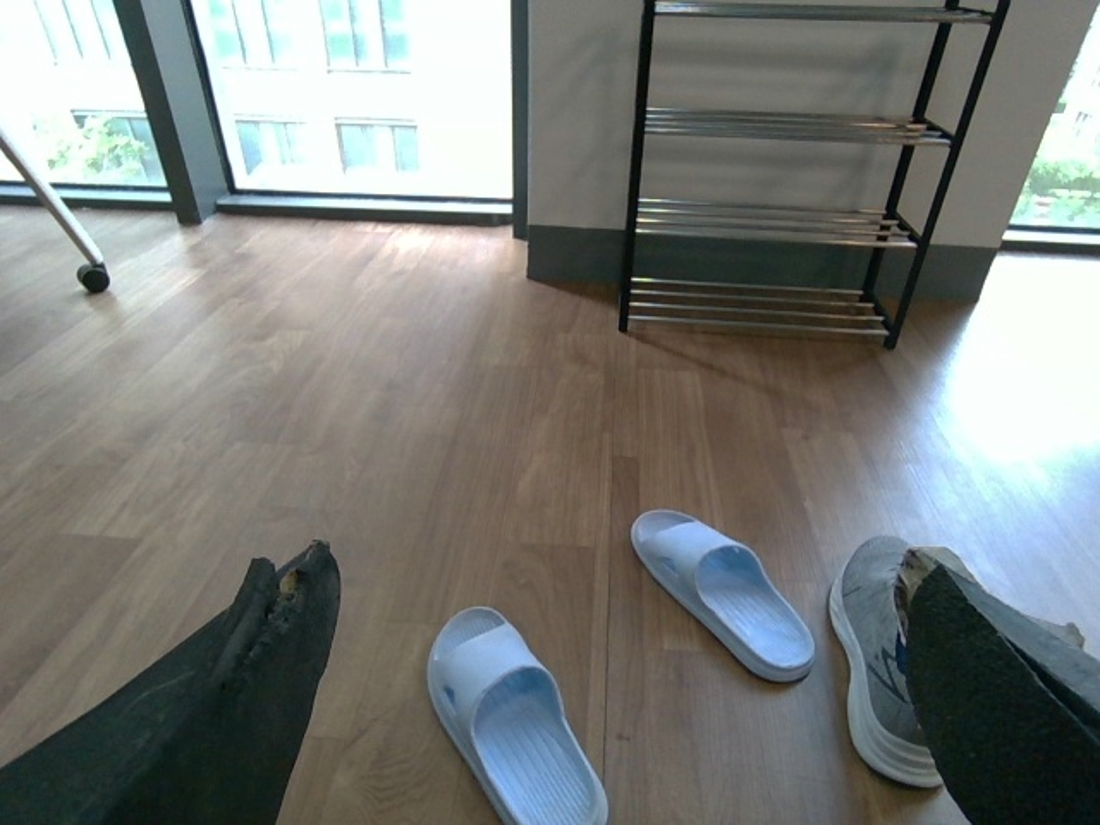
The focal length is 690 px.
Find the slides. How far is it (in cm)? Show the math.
Position in the image: (514, 724)
Endpoints: (462, 753), (563, 703)
Apparent span = √((563 - 462)² + (753 - 703)²) = 113 px
True span ≈ 9.4 cm
Distance from the camera = focal length · true span / apparent span = 690 · 9.4 / 113 = 57.4 cm
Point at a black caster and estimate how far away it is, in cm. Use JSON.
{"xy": [91, 274], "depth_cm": 144.3}
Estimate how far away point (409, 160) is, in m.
1.94
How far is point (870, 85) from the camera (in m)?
1.20
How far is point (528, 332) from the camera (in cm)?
127.4
